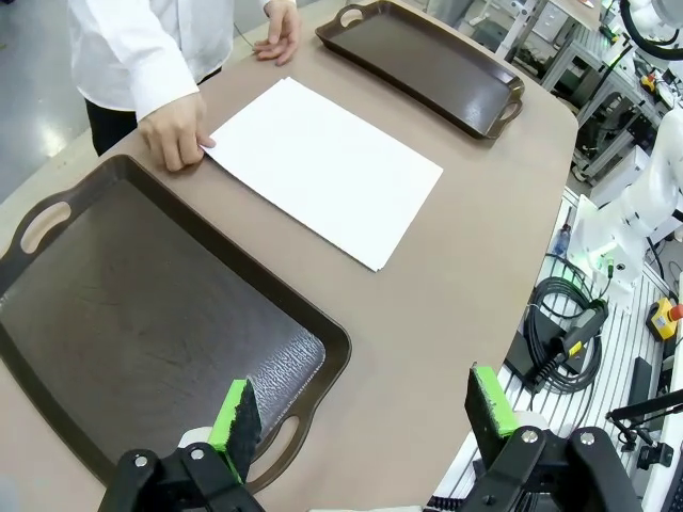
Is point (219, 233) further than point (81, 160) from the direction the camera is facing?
No

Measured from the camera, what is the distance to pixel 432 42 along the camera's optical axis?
29.09 inches

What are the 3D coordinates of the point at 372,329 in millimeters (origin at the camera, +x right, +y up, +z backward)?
(39, -78, -437)

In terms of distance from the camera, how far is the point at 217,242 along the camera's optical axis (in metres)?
0.417

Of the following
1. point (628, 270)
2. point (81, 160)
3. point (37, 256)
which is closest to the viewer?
point (37, 256)

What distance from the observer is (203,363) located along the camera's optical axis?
0.374m

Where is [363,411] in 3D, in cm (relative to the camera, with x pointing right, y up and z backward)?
(2.6, -16.2, -39.4)

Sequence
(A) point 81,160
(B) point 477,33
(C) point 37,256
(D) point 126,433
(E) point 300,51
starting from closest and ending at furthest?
(D) point 126,433, (C) point 37,256, (E) point 300,51, (A) point 81,160, (B) point 477,33

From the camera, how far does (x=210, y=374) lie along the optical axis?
1.215 ft

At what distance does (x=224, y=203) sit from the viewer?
0.464m

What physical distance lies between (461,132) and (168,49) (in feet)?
1.590

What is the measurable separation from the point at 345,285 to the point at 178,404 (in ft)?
0.756

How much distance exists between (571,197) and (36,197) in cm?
190.4

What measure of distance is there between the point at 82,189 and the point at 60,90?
5.764 feet

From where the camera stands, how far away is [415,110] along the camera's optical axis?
2.041ft

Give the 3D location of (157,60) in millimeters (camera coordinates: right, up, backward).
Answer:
(-225, 248, -396)

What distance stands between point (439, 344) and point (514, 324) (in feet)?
0.406

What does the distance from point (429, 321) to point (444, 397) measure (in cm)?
9.4

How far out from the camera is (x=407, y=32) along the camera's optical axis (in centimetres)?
73.4

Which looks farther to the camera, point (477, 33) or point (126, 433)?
point (477, 33)

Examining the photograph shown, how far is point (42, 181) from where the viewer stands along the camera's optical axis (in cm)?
128.3

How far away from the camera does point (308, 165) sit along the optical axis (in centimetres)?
51.6

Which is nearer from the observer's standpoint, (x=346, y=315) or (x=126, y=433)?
(x=126, y=433)
